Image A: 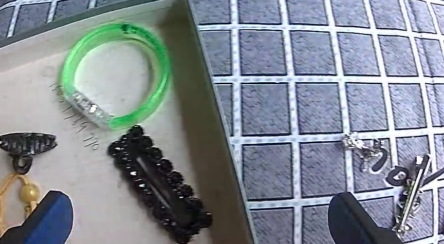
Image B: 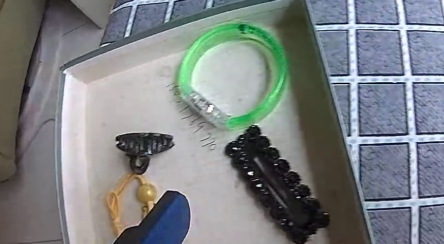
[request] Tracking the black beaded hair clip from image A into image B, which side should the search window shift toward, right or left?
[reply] right
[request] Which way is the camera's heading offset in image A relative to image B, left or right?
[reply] right
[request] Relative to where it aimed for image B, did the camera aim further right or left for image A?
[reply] right
